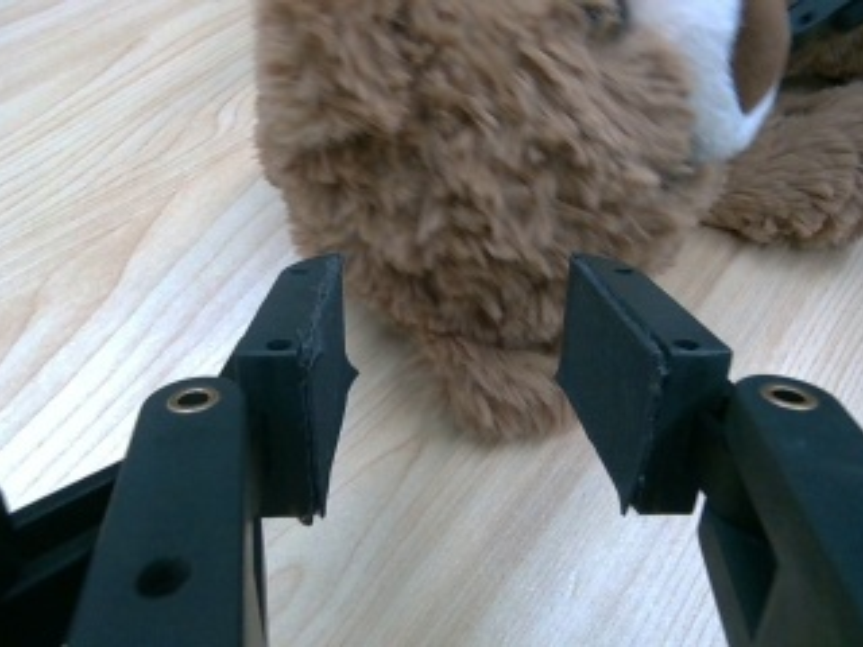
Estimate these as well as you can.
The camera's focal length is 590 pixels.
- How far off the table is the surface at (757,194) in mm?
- It's 15 millimetres up.
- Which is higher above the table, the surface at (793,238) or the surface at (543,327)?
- The surface at (543,327) is higher.
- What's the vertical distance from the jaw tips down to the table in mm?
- The drop is 76 millimetres.
